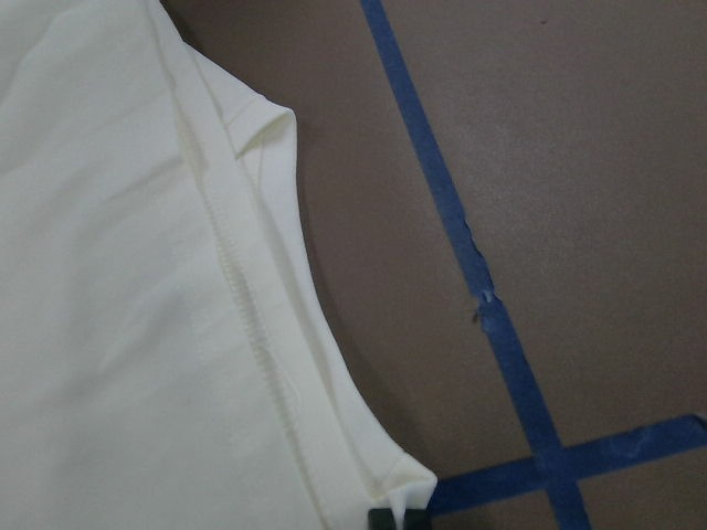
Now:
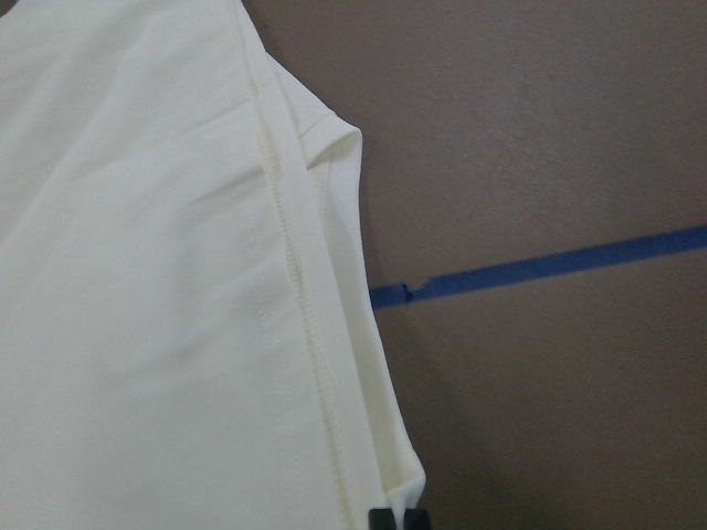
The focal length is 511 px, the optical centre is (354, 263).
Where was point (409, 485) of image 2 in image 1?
moved
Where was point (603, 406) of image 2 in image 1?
out of view
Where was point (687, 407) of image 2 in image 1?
out of view
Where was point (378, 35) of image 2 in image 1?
out of view
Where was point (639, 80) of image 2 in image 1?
out of view
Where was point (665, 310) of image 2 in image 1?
out of view
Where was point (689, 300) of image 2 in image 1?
out of view
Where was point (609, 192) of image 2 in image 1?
out of view
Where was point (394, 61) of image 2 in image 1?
out of view
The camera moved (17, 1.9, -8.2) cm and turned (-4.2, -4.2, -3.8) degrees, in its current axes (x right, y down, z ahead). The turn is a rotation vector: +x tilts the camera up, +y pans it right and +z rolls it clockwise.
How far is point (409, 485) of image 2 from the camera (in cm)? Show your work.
Same point in image 1: it moved, so can't triangulate
Estimated depth: about 18.0 cm
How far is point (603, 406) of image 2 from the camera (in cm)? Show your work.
Same point in image 1: out of view, so can't triangulate
Estimated depth: about 19.5 cm
